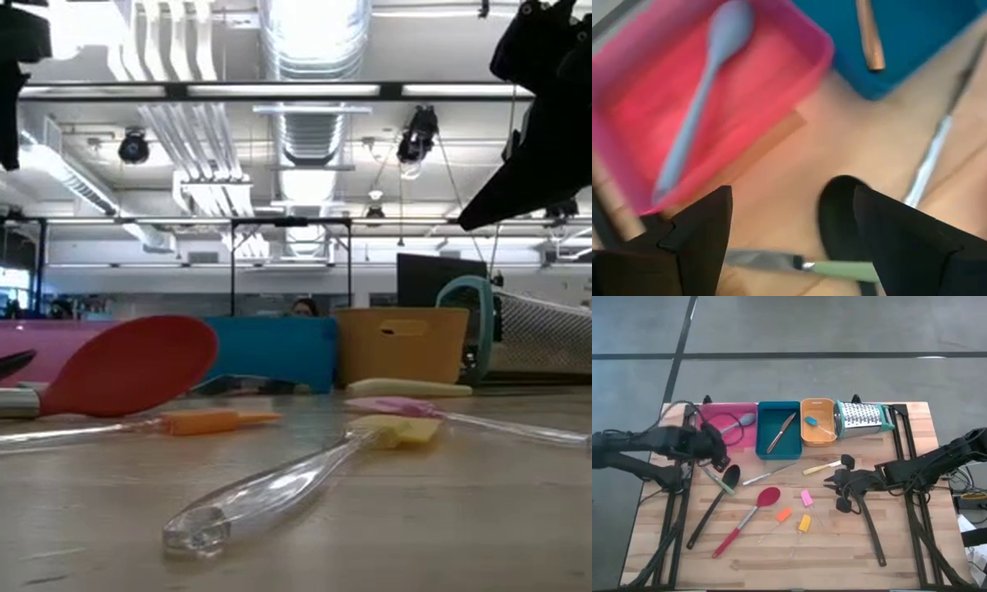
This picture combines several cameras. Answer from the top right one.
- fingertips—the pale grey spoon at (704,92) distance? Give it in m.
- roughly 0.240 m
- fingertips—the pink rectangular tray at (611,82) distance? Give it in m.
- roughly 0.330 m
